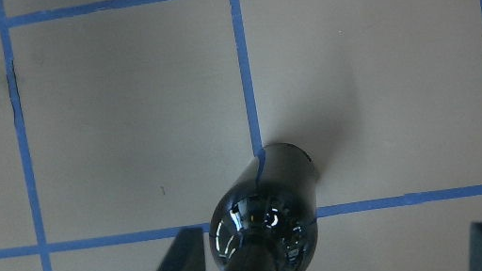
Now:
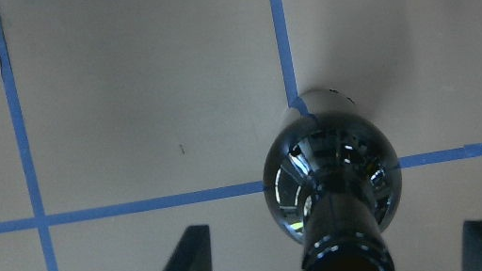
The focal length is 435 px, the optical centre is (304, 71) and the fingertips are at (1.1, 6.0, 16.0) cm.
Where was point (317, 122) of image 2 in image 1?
[257, 187]
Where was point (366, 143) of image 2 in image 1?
[289, 207]
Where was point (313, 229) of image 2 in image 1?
out of view
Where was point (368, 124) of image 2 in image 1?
[294, 191]
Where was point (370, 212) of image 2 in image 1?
[273, 266]
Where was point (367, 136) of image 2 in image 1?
[291, 201]
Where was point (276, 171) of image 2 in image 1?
[218, 224]
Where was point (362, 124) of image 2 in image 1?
[290, 191]
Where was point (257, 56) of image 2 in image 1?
[228, 113]
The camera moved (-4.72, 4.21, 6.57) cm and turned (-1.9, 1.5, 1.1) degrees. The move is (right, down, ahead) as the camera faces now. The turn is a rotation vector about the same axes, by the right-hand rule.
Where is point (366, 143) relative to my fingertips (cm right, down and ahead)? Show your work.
In image 1: (289, 207)
Lens distortion: small
Without the rotation = (289, 207) rotated by (1.9, -1.5, -1.1) degrees = (280, 192)
Parallax in x = 280 - 366 = -86 px
Pixels from centre = 280 - 304 = -24 px
Depth = (focal length · move right - pixels from centre · move ahead) / parallax = (435 · (-4.72) - (-24) · 6.57) / (-86) = (-2053.2 - (-157.68)) / (-86) = -1895.52 / (-86) = 22.0 cm
Right of the camera = (x - centre x) · depth / focal length = (366 - 304) · 22.0 / 435 = 3.1 cm
Down from the camera = (y - centre y) · depth / focal length = (143 - 71) · 22.0 / 435 = 3.6 cm
Offset = (right, down, depth) - fingertips = (3.1, 3.6, 22.0) - (1.1, 6.0, 16.0) = (2.0, -2.4, 6.0) cm
Between the fingers? no
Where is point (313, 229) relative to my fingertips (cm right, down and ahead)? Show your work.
In image 1: out of view, so can't triangulate
Depth by eye ≈ 15.6 cm
Right of the camera = (x - centre x) · depth / focal length = (313 - 304) · 15.6 / 435 = 0.3 cm
Down from the camera = (y - centre y) · depth / focal length = (229 - 71) · 15.6 / 435 = 5.7 cm
Offset = (right, down, depth) - fingertips = (0.3, 5.7, 15.6) - (1.1, 6.0, 16.0) = (-0.8, -0.3, -0.4) cm
Between the fingers? yes
